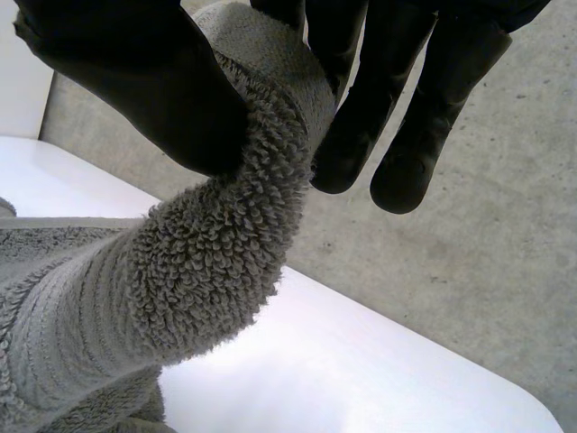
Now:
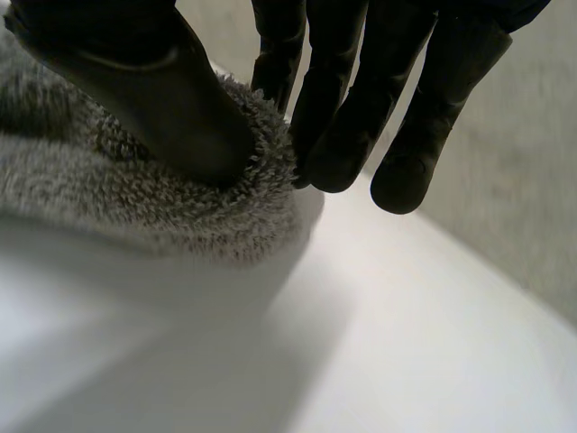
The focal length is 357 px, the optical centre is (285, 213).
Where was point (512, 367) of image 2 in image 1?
out of view
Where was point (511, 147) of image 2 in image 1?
[435, 241]
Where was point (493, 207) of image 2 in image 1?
[435, 295]
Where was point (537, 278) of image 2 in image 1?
[489, 352]
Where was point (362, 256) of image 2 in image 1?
[327, 392]
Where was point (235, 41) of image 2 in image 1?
[174, 176]
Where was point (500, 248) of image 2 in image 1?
[451, 330]
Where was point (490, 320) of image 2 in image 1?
[457, 418]
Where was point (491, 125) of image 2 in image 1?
[414, 225]
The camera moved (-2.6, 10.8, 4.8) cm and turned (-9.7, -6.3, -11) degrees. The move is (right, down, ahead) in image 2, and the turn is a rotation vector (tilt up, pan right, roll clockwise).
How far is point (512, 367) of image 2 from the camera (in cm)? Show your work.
In image 1: out of view, so can't triangulate
Depth by eye ≈ 41.2 cm
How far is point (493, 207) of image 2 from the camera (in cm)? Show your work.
In image 1: (435, 295)
Lens distortion: small
Corrected for the turn = (435, 295) rotated by (9.7, 6.3, 11) degrees = (464, 267)
Disparity in y = 267 - 207 = 60 px
Pixels from centre = 267 - 213 = 54 px
Depth = (focal length * move down - pixels from centre * move ahead) / disparity = (357 * 10.8 - 54 * 4.8) / 60 = (3855.6 - 259.2) / 60 = 3596.4 / 60 = 59.9 cm
